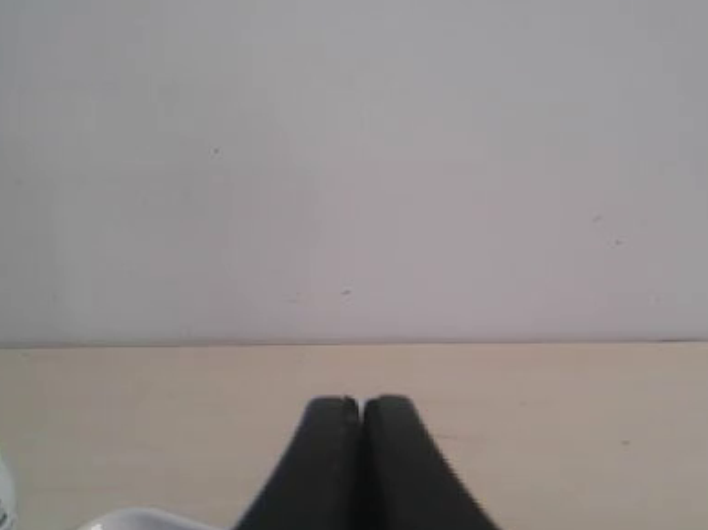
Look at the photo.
the point at x=218, y=329 depth estimate ... 29in
the point at x=251, y=317 depth estimate ... 29in
the point at x=635, y=196 depth estimate ... 27in
the point at x=110, y=329 depth estimate ... 30in
